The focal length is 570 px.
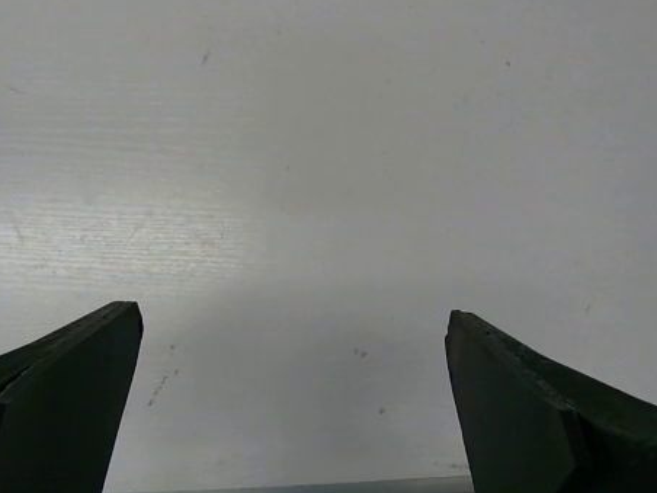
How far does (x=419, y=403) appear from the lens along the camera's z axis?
371mm

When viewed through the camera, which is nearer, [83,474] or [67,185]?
[83,474]

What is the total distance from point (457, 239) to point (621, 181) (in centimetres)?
13.0

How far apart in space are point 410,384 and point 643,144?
239 mm

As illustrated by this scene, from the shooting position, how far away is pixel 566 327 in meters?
0.391

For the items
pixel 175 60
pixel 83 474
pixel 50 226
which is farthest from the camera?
pixel 175 60

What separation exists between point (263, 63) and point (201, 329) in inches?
6.80

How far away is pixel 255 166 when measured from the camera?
36.0 centimetres

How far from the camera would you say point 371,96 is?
1.236ft

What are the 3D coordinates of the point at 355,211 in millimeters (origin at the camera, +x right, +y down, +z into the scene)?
(17, -22, 370)

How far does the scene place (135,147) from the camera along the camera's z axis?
0.347 metres

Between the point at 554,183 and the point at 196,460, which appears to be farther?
the point at 554,183

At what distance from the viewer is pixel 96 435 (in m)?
0.120

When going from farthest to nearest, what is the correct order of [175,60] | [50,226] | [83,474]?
[175,60]
[50,226]
[83,474]

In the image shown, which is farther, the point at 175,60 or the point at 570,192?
the point at 570,192

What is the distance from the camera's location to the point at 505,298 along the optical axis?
385 millimetres

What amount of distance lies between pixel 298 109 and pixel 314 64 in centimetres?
3.2

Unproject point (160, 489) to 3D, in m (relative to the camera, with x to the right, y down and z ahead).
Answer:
(-0.102, 0.147, 0.340)

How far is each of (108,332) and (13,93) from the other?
0.274m

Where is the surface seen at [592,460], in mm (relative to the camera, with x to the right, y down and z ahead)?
(33, 27, 72)

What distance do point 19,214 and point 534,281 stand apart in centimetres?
32.9

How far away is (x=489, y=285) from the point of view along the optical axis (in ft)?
1.260

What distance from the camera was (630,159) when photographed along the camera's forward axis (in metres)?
0.408
